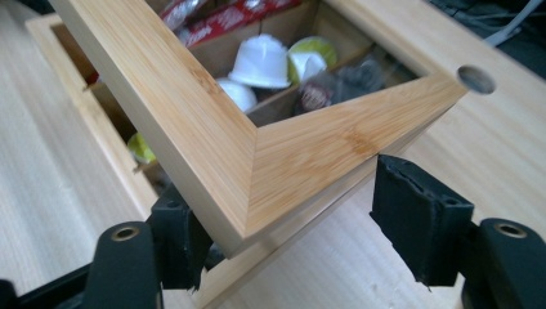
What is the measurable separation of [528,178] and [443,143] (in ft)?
0.297

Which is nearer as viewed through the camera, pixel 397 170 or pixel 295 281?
pixel 397 170

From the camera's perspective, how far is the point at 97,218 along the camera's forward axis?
20.8cm

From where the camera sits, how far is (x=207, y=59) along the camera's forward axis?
22.2cm

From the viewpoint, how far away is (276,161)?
84 mm

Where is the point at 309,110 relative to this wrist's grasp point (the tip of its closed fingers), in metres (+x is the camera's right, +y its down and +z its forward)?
(0.017, -0.037, 0.080)

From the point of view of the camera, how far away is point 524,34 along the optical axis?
160.1 centimetres

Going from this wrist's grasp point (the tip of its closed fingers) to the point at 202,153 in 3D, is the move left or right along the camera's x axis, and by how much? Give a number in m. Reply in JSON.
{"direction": "left", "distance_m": 0.028}

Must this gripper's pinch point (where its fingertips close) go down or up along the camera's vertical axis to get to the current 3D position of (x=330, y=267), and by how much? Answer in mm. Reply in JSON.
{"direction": "down", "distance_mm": 80}

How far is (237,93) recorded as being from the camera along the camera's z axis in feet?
0.690

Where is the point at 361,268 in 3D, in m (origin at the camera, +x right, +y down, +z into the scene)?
(0.069, 0.089, 0.218)

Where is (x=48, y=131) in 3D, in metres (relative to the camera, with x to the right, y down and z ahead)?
(-0.191, -0.019, 0.236)

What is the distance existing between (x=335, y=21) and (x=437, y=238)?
23.4cm

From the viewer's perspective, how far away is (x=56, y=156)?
0.226m

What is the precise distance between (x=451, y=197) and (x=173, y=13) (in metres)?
0.241

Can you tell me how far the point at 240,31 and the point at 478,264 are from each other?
0.707 ft

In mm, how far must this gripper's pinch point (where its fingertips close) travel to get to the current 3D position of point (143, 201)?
82

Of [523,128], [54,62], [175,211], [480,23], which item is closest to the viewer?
[175,211]

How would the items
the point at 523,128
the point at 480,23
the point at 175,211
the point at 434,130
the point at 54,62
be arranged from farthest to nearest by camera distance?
the point at 480,23 > the point at 523,128 > the point at 434,130 > the point at 54,62 > the point at 175,211

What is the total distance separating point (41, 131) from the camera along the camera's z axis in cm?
23.6

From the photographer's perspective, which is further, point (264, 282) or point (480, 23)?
point (480, 23)

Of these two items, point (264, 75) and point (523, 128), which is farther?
point (523, 128)

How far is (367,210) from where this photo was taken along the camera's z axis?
24.2 cm

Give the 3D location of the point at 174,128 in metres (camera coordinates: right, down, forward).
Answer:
(-0.027, -0.007, 0.077)

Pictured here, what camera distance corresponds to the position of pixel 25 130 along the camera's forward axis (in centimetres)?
23.4

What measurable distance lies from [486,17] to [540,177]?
1.837 m

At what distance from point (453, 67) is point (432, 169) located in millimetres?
170
